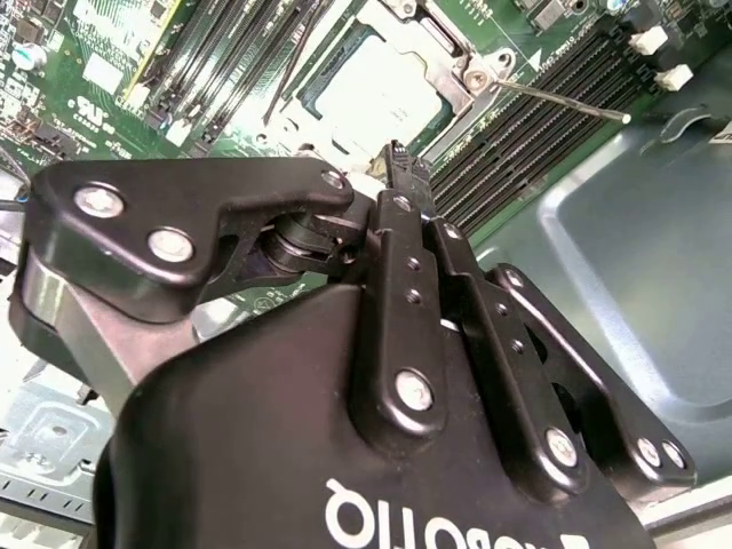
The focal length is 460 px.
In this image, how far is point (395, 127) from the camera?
7.64 inches

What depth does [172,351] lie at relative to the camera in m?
0.072

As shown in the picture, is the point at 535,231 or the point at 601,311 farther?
the point at 535,231

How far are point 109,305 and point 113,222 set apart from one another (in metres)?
0.013

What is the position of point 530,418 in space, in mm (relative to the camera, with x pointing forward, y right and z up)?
(76, 28, -24)

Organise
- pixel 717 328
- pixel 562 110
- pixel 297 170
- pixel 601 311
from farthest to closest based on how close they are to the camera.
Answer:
pixel 562 110 > pixel 601 311 > pixel 717 328 > pixel 297 170

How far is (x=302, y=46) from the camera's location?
0.593 ft

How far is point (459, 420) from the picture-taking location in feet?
0.258

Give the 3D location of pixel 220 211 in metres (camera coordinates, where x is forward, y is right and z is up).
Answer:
(0.087, -0.027, 0.012)

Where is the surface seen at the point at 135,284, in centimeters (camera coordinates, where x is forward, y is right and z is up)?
(6.8, -3.4, -0.2)

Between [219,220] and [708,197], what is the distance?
168 millimetres

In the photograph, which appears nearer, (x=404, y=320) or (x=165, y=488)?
(x=165, y=488)

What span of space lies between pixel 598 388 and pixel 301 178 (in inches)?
3.36

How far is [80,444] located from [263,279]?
0.169 metres

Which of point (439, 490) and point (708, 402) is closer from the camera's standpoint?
point (439, 490)

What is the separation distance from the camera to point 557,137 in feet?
0.663

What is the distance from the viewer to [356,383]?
7.1cm

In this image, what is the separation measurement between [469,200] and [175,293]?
176 millimetres

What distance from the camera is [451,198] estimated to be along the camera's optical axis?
0.726 feet

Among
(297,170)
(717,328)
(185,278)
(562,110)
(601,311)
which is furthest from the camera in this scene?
(562,110)

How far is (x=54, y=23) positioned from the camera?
0.177 metres

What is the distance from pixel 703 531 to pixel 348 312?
10.5cm

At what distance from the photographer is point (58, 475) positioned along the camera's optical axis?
0.230 metres
